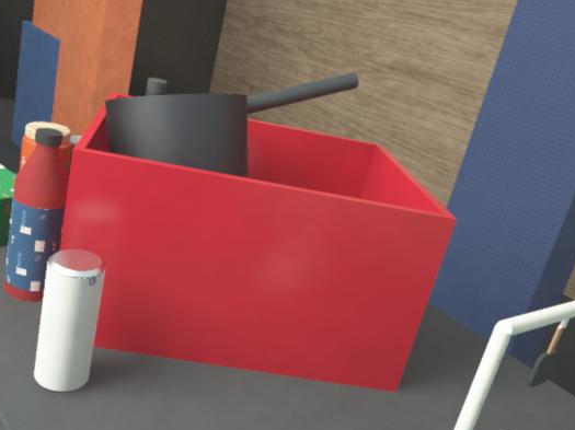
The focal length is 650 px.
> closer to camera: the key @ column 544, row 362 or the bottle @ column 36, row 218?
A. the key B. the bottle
A
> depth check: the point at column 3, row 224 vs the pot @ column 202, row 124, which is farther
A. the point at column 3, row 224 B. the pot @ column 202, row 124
A
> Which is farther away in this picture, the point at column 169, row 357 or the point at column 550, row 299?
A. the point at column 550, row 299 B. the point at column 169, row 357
A
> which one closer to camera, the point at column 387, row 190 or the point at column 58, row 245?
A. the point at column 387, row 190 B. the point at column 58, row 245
B
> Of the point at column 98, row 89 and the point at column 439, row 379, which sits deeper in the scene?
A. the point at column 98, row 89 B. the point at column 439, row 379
A
